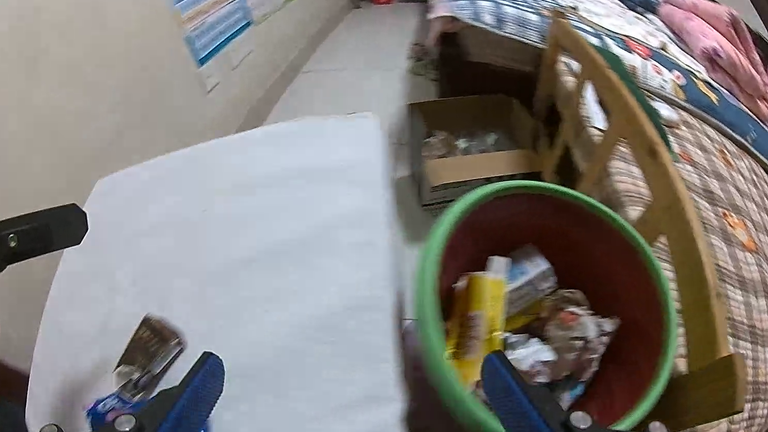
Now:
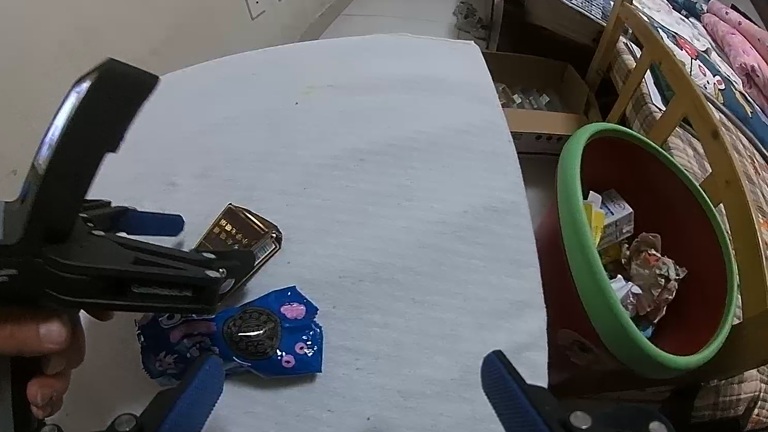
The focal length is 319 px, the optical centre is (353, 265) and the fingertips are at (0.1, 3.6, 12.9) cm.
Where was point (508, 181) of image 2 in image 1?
[373, 273]
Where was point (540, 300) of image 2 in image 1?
[389, 393]
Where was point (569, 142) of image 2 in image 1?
[437, 222]
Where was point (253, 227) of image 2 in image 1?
[164, 332]
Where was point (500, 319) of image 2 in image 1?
[351, 410]
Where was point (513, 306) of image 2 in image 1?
[363, 399]
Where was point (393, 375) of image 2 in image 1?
out of view
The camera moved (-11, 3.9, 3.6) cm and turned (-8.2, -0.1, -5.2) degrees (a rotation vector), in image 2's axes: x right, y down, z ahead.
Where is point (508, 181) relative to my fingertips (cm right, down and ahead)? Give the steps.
Match in image 1: (373, 273)
Lens distortion: too large to triangulate
Depth by eye ≈ 23.7 cm
Right of the camera ≈ 13.0 cm
Down from the camera ≈ -7.0 cm
From the fingertips = (right, down, depth) − fingertips = (13.0, -7.0, 23.7) − (0.1, 3.6, 12.9) = (12.9, -10.6, 10.8) cm
Between the fingers? no
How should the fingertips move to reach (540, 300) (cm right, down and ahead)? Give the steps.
Match in image 1: (389, 393)
Lens distortion: too large to triangulate
Depth by eye ≈ 19.8 cm
Right of the camera ≈ 13.3 cm
Down from the camera ≈ 2.5 cm
From the fingertips = (right, down, depth) − fingertips = (13.3, 2.5, 19.8) − (0.1, 3.6, 12.9) = (13.2, -1.1, 6.9) cm
Between the fingers? no
